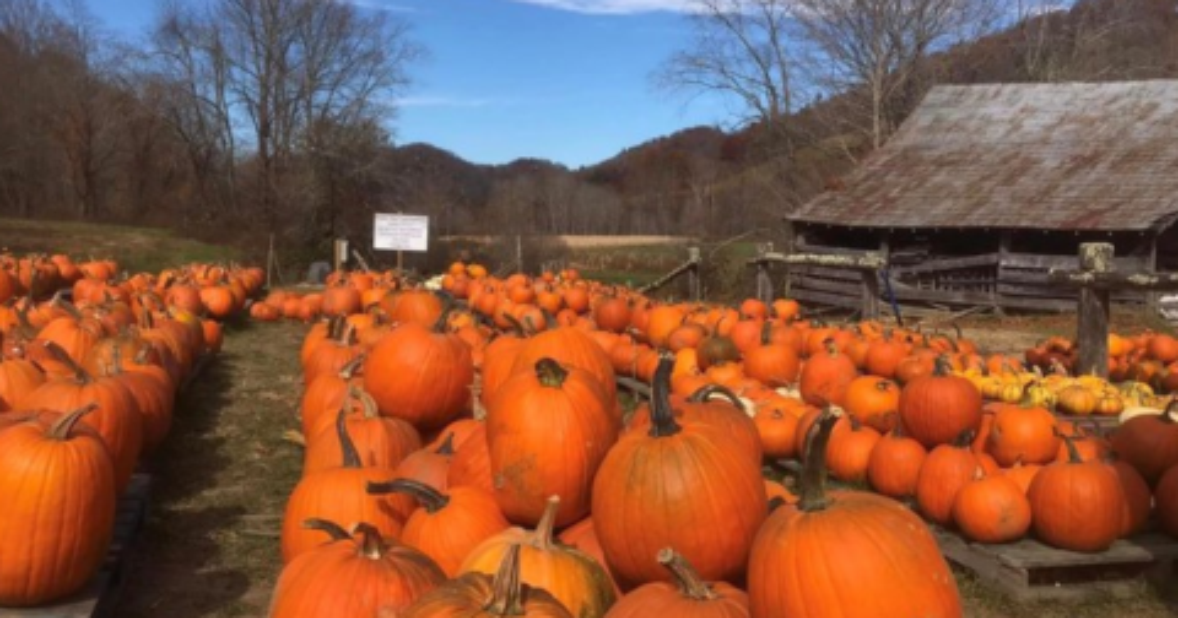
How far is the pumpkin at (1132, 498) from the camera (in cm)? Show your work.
Endpoints: (1118, 460), (1133, 534)
Physical span ≈ 37.4 cm
Apparent span = √((1133 − 1118)² + (534 − 460)²) = 76 px
Focal length ≈ 1030 px
Distance = focal length × physical span ÷ apparent span = 1030 × 37.4 ÷ 76 = 506.9 cm
